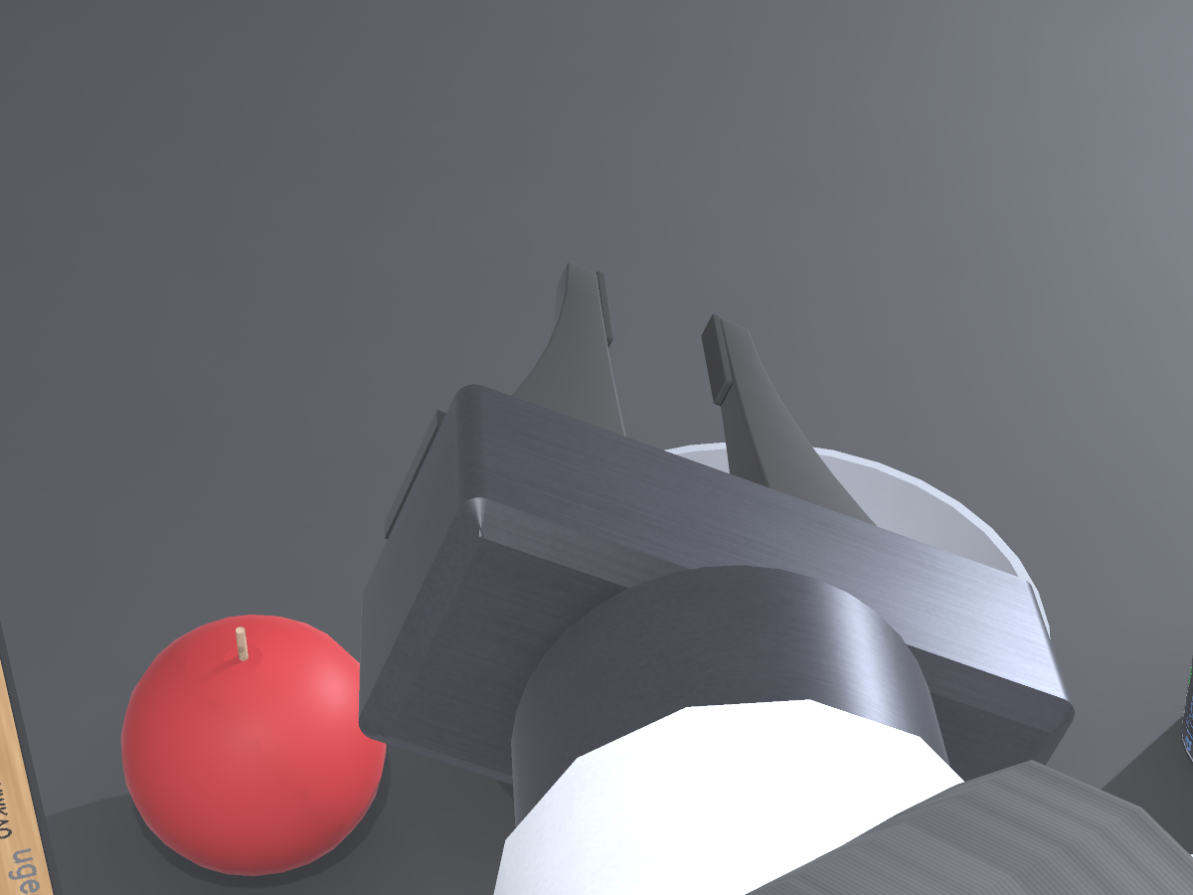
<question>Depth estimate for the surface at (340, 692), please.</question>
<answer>approx. 803 millimetres</answer>
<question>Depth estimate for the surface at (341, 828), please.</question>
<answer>approx. 808 millimetres</answer>
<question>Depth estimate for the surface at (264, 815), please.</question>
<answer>approx. 791 millimetres</answer>
